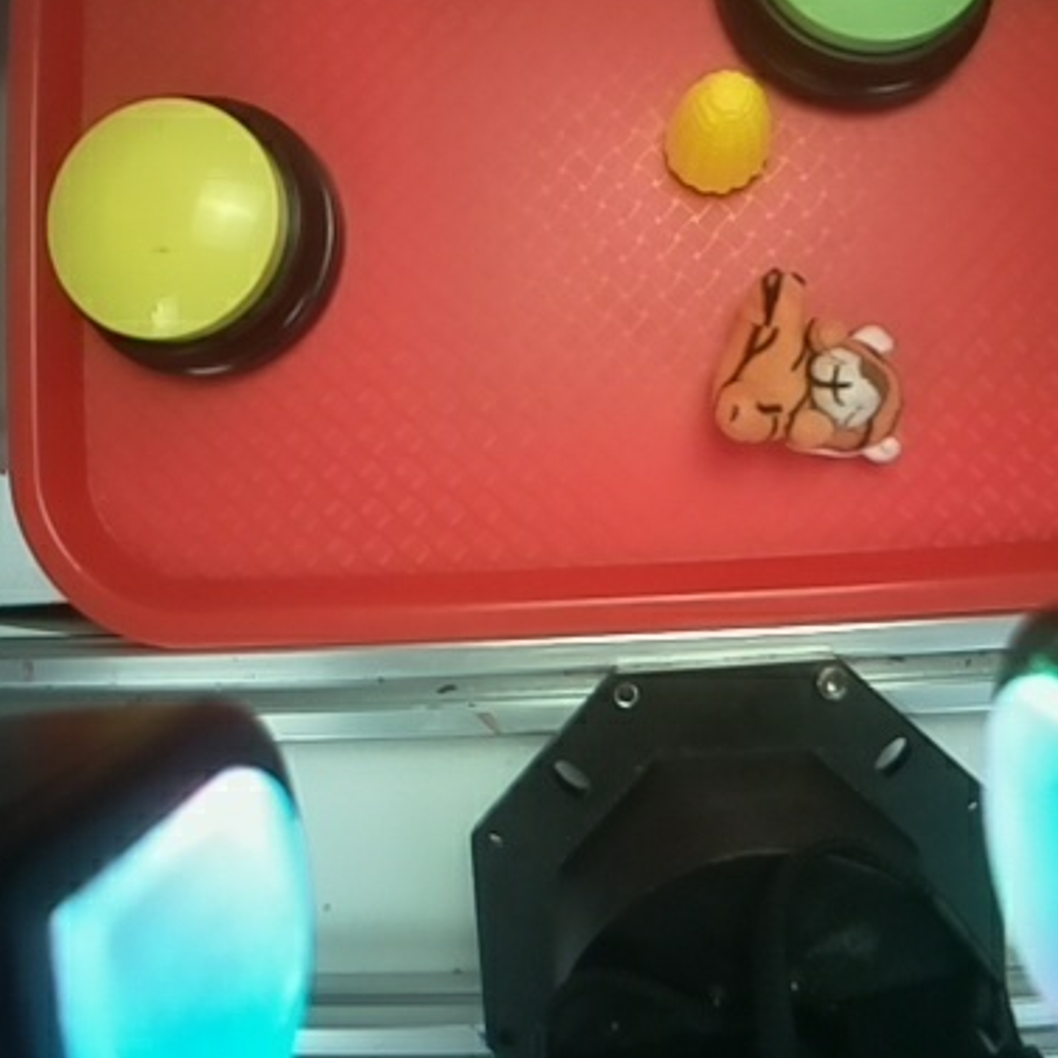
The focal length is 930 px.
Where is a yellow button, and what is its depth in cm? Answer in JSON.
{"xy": [166, 197], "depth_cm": 25.0}
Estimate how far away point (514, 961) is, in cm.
25.6
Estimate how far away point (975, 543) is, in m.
0.283
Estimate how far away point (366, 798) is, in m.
0.281
